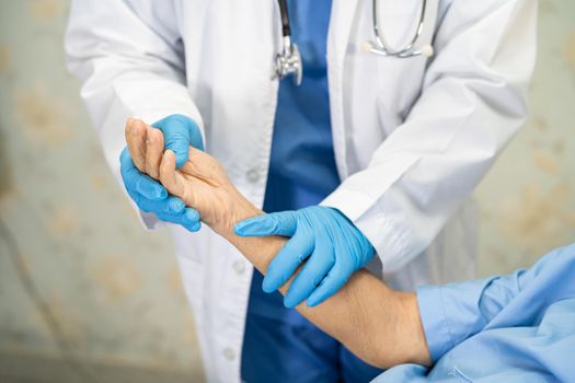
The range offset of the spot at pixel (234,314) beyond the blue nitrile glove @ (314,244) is nineteen centimetres.
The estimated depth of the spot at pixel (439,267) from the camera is one hundred thirty-one centimetres.
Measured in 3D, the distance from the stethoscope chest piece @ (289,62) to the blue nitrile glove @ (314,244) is twenty-three centimetres.
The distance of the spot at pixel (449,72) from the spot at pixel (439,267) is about twenty-nine centimetres.
